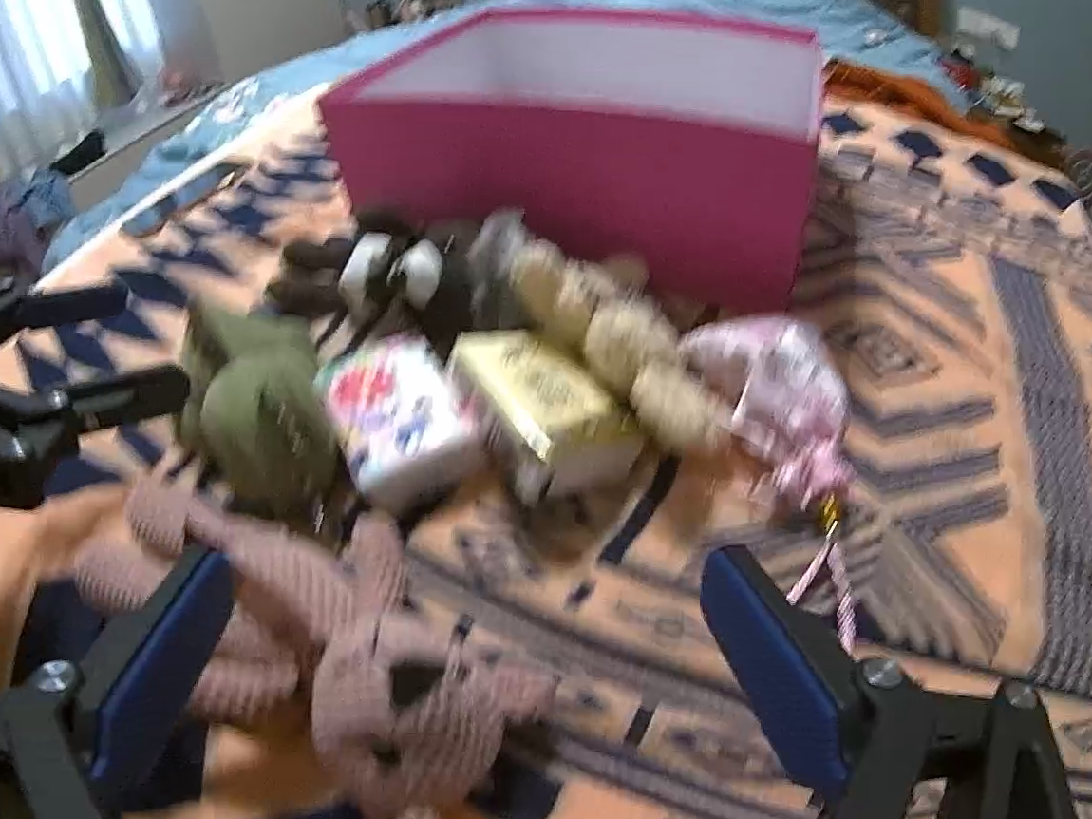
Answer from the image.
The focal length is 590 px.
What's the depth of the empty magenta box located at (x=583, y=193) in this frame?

28.3 cm.

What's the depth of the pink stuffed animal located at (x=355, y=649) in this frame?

13.6 cm.

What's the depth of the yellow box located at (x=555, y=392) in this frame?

22.8 cm.

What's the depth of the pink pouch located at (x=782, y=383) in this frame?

20.8 cm.

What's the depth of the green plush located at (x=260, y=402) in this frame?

21.4 cm.

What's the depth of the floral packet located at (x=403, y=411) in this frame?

24.1 cm.

